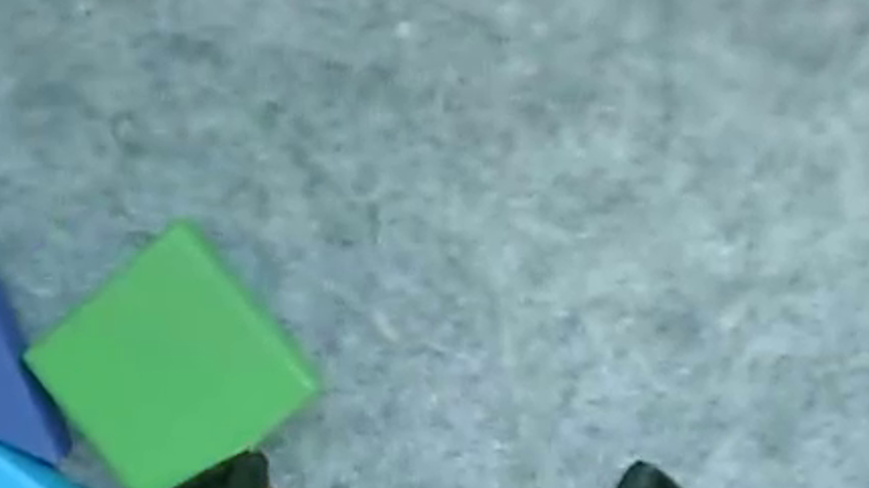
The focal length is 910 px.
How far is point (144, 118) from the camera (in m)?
0.15
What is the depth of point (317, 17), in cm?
14.1
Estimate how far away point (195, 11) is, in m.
0.14
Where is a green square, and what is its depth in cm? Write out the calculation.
Location: (169, 367)
Opposite edges: (91, 439), (253, 302)
Apparent span = sqrt((253 - 91)^2 + (439 - 302)^2) = 212 px
Physical span: about 3.4 cm
Depth = focal length * physical span / apparent span = 910 * 3.4 / 212 = 14.6 cm
